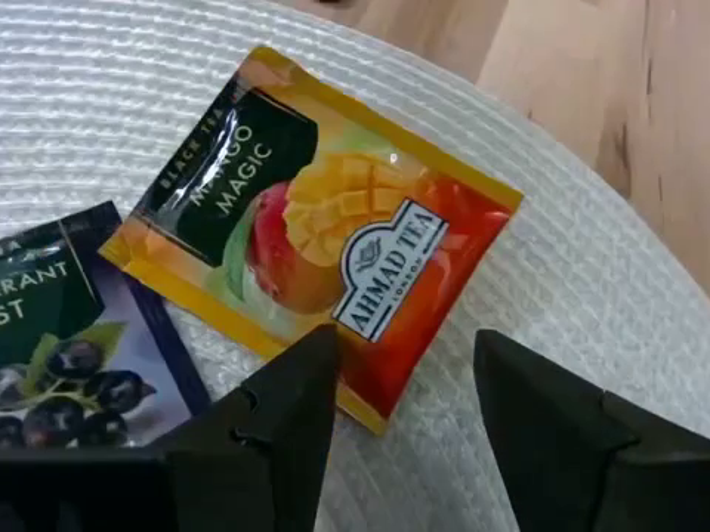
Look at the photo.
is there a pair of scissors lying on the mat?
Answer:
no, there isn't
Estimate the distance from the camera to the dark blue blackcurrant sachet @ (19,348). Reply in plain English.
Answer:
In camera coordinates, the dark blue blackcurrant sachet @ (19,348) has a depth of 92 mm.
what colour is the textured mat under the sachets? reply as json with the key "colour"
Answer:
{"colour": "white"}
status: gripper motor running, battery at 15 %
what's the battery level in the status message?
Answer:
15 %
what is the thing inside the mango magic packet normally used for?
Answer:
brewing a cup of tea
